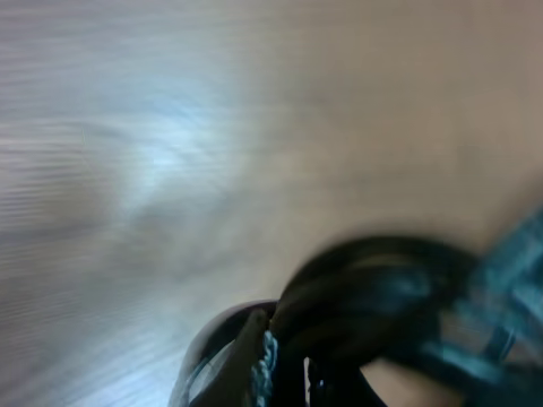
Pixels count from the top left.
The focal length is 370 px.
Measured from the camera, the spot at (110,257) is 28.9 centimetres away.
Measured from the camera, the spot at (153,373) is 30.5 centimetres away.
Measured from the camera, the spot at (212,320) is 32.1 centimetres away.
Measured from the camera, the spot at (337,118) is 35.9 centimetres away.
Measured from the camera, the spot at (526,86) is 47.1 centimetres away.
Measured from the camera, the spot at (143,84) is 29.2 centimetres away.
